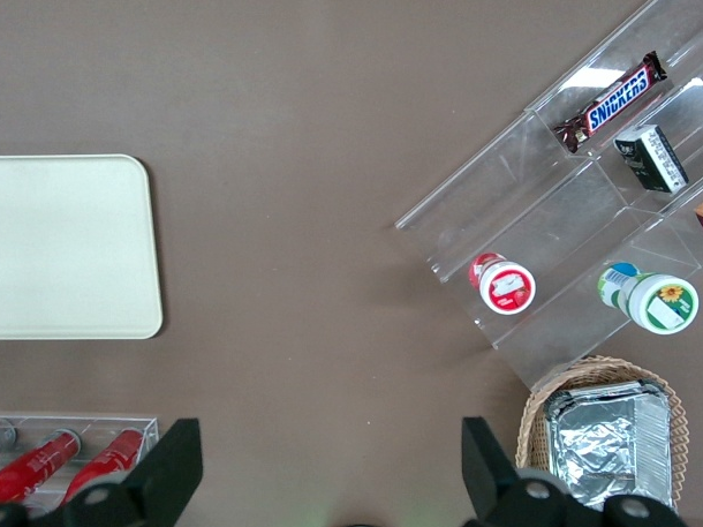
depth reading for the cream-beige tray at (68, 246) ... 0.630 metres
distance camera to pixel (511, 133) ... 0.564 metres
distance from camera to pixel (189, 347) ... 0.651 metres
